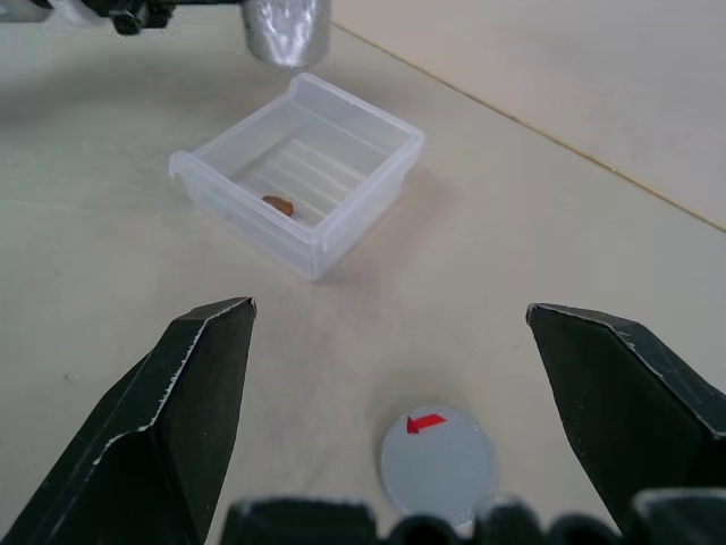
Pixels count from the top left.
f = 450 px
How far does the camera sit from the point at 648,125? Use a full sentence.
In this image, the depth of the point at 648,125 is roughly 36.4 cm.
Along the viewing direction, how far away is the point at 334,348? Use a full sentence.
The point at 334,348 lies at roughly 22.2 cm from the camera.
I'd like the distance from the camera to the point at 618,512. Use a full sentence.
The distance from the camera to the point at 618,512 is 7.2 cm.
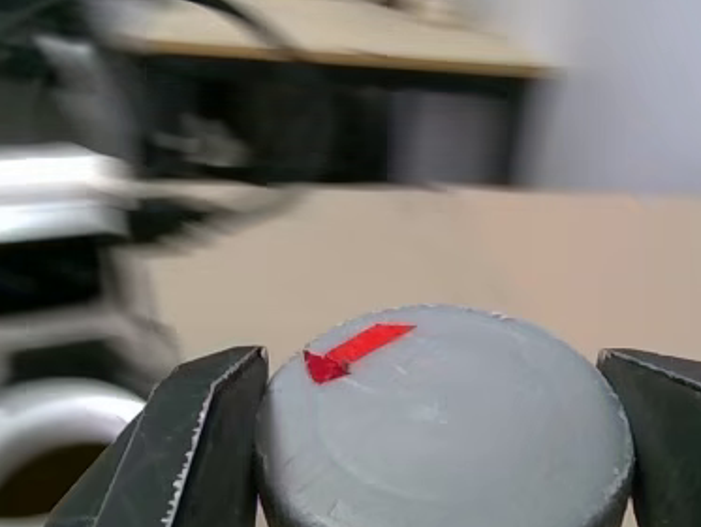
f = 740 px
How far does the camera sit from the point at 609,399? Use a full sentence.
In this image, the depth of the point at 609,399 is roughly 9.3 cm.
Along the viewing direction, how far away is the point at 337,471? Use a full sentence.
The point at 337,471 lies at roughly 8.3 cm from the camera.
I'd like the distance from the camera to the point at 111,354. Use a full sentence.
The distance from the camera to the point at 111,354 is 22.3 cm.
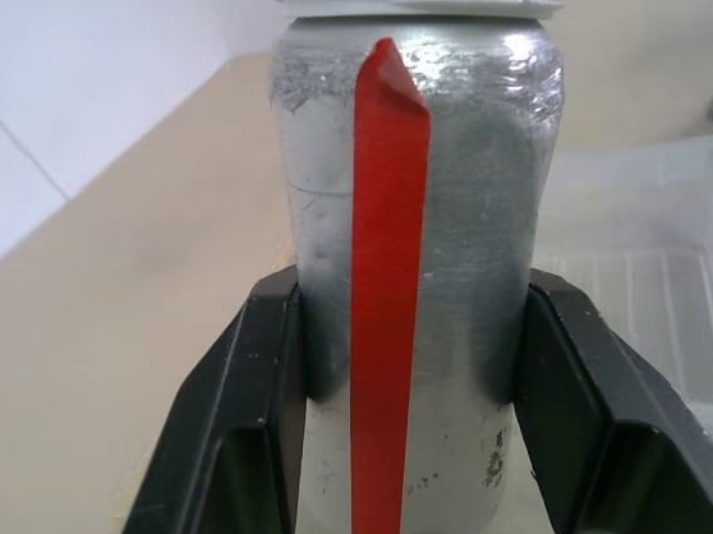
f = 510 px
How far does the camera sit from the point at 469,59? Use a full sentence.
In this image, the depth of the point at 469,59 is roughly 6.1 cm.
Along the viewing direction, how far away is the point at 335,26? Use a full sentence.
The point at 335,26 lies at roughly 6.3 cm from the camera.
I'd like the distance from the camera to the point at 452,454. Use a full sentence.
The distance from the camera to the point at 452,454 is 8.5 cm.
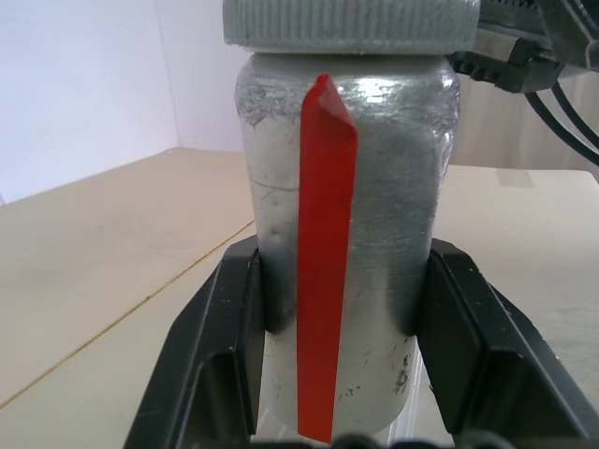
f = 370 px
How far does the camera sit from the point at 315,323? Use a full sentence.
In this image, the depth of the point at 315,323 is roughly 7.8 cm.
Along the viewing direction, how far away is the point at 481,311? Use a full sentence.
The point at 481,311 lies at roughly 6.4 cm from the camera.
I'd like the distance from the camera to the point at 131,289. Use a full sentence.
The distance from the camera to the point at 131,289 is 32.3 cm.
